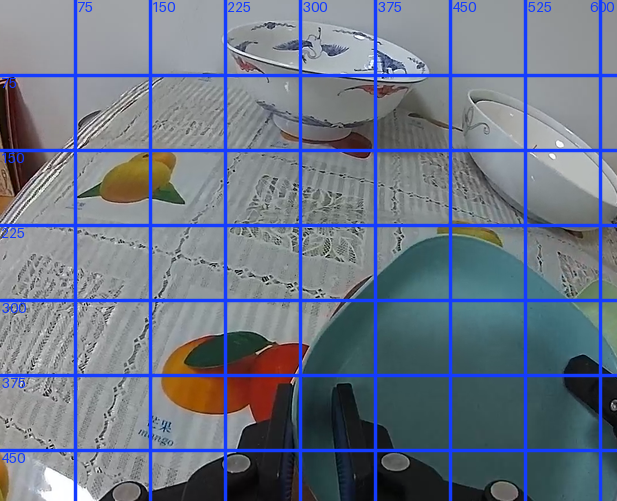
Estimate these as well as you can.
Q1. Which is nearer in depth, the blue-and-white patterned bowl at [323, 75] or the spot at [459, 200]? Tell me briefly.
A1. The blue-and-white patterned bowl at [323, 75] is closest.

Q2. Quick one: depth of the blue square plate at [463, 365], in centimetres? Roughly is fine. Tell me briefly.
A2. I'd estimate 14 cm.

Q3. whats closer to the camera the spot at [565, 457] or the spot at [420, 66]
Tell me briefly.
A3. It looks like the spot at [565, 457] is nearer.

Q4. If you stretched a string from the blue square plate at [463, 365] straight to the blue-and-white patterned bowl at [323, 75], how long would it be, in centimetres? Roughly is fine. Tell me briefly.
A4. The distance is about 20 cm.

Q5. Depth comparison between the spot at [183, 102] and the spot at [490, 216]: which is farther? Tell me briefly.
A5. That's the spot at [183, 102].

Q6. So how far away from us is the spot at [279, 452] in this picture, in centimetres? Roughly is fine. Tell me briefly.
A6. Depth: 8 cm.

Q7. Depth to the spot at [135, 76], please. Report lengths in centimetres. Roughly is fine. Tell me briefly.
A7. 41 cm or so.

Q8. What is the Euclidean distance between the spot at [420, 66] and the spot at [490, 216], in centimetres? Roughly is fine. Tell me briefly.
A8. Just about 15 cm.

